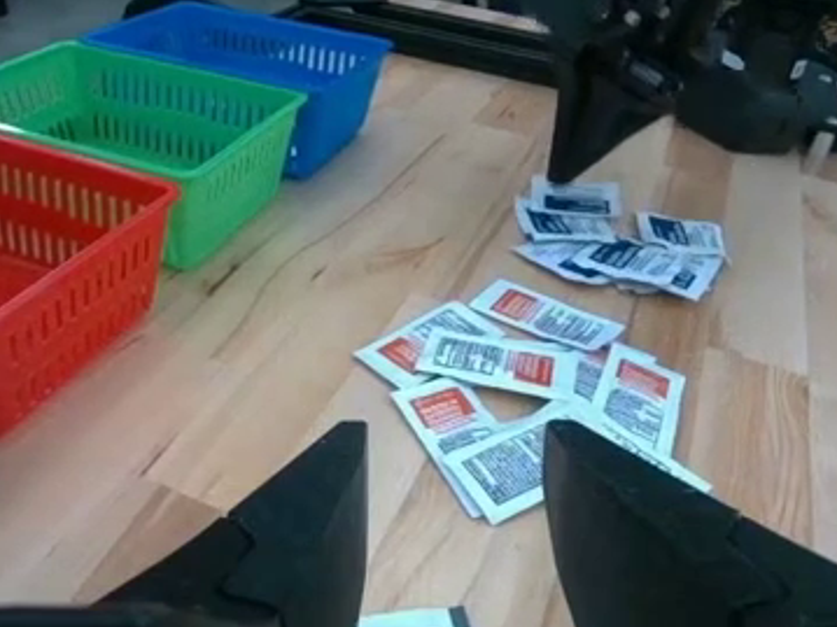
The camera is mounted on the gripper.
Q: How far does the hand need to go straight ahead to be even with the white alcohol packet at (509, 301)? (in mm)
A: Approximately 237 millimetres.
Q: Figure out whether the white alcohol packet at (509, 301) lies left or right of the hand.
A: Confirmed: right.
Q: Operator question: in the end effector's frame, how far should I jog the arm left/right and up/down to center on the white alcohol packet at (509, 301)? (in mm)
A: Go 43 millimetres to the right and 52 millimetres down.
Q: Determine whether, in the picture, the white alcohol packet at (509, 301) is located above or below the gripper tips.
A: The white alcohol packet at (509, 301) appears above the gripper tips in the picture.
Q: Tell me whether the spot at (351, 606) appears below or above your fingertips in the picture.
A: In the picture, the spot at (351, 606) is below the fingertips.
